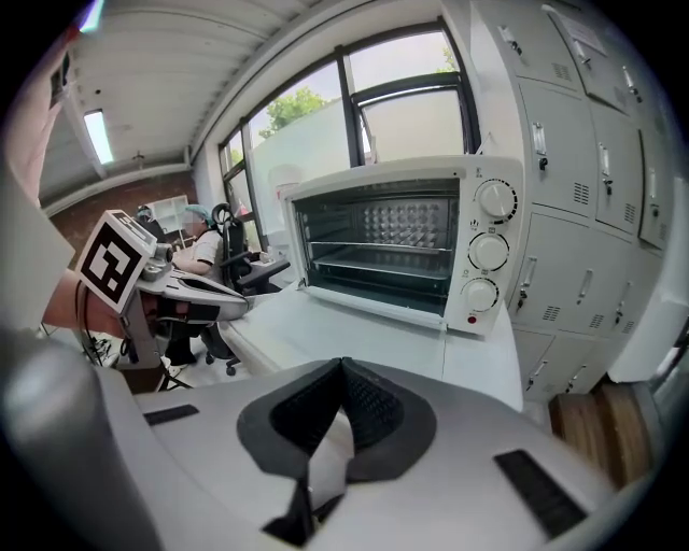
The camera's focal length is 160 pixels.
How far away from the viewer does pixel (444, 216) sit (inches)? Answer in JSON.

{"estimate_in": 14.7}

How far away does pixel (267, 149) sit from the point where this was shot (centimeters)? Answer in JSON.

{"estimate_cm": 160.3}

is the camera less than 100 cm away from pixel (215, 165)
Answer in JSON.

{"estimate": false}

